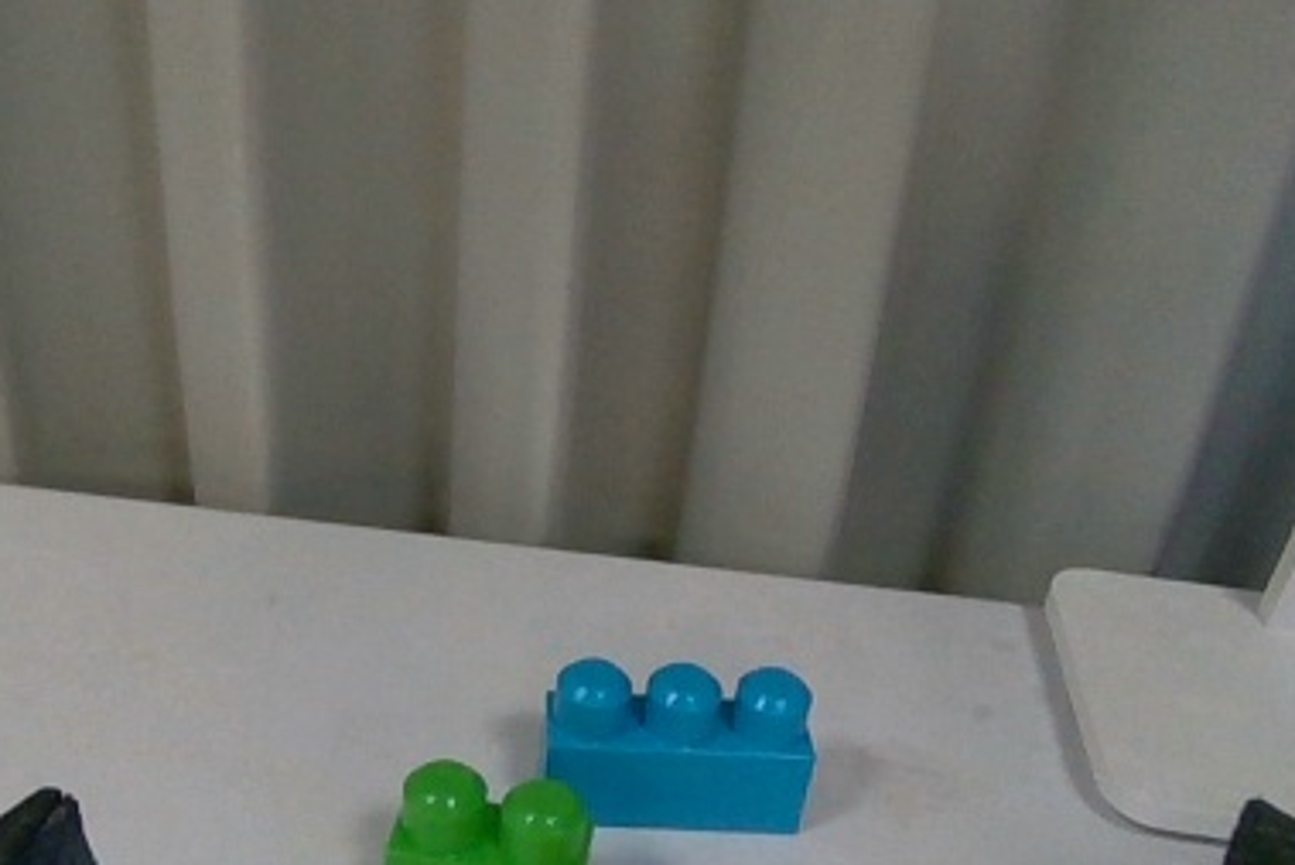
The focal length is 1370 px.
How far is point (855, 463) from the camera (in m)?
0.677
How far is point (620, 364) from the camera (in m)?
0.682
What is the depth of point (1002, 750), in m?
0.570
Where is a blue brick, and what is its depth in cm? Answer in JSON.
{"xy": [664, 757], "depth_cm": 48.9}
